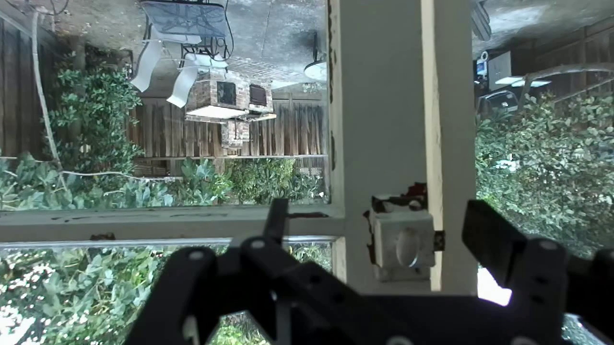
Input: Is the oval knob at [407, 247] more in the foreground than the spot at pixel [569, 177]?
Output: Yes
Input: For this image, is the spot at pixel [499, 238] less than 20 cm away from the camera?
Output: Yes
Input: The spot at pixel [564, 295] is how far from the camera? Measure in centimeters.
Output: Maybe 8.7 cm.
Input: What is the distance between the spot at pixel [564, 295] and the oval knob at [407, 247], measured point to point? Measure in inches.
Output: It's about 3.4 in.
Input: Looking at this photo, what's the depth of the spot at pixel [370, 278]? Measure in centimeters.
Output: About 19.6 cm from the camera.
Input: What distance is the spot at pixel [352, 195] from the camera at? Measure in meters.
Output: Depth: 0.197 m.
